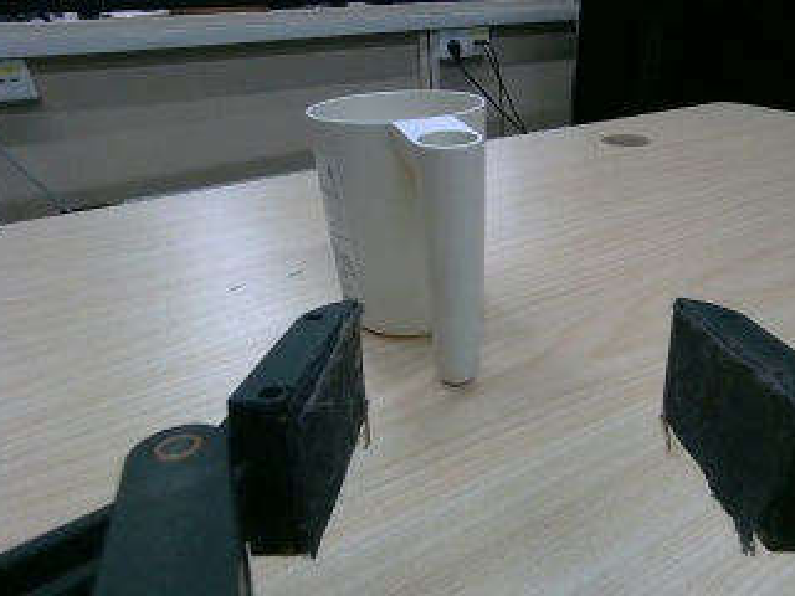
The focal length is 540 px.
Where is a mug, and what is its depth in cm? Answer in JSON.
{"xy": [396, 140], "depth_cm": 19.9}
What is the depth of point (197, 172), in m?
1.53
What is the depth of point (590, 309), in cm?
26.7
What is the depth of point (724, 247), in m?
0.32
